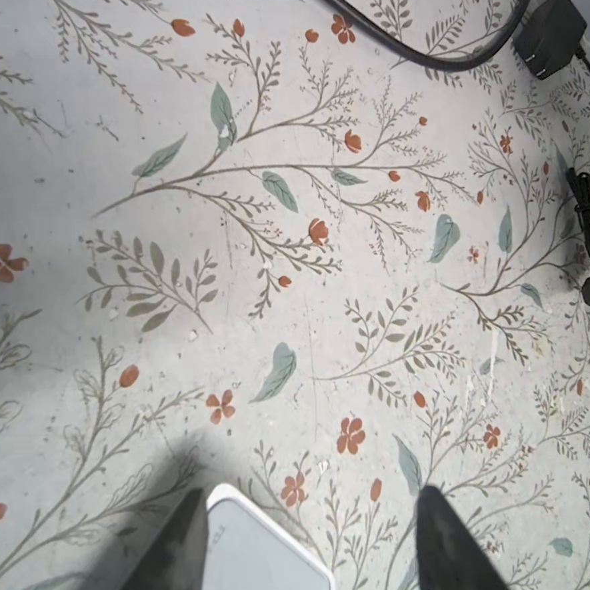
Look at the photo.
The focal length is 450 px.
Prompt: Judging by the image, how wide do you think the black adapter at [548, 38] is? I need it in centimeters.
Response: 6 cm.

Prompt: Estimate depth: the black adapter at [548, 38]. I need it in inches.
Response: 13 in.

